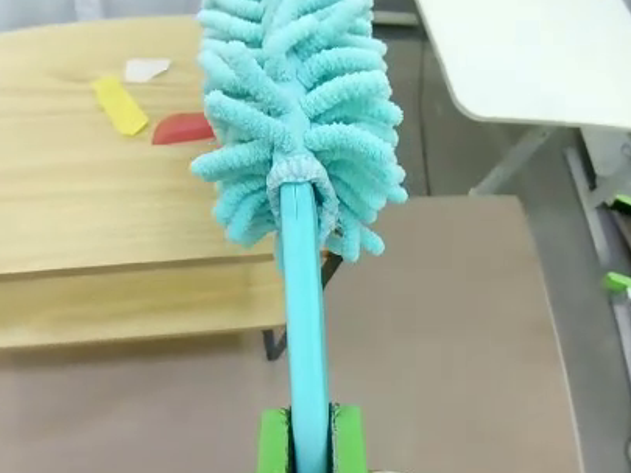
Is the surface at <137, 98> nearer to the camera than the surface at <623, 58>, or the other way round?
The surface at <137, 98>
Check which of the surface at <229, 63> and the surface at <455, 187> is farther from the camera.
The surface at <455, 187>
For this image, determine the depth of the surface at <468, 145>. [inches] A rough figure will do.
Roughly 77 in
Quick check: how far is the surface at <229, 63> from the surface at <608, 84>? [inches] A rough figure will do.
Roughly 42 in
